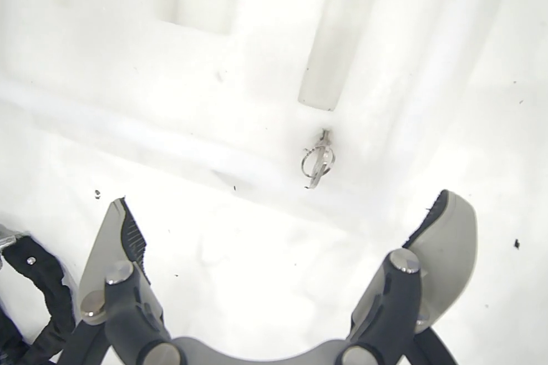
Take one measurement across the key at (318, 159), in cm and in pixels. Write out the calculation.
Physical size ≈ 1.9 cm
Edge pixels: (306, 149), (330, 169)
Size in the image = √((330 − 306)² + (169 − 149)²) = 31 px
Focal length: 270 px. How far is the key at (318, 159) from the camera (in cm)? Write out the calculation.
Depth = focal length × physical size / size in the image = 270 × 1.9 / 31 = 16.5 cm
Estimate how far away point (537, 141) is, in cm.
15.9
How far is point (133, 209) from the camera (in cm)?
24.1
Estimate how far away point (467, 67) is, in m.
0.154
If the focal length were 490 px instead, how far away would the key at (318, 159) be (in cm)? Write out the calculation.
Depth = focal length × physical size / size in the image = 490 × 1.9 / 31 = 30.0 cm
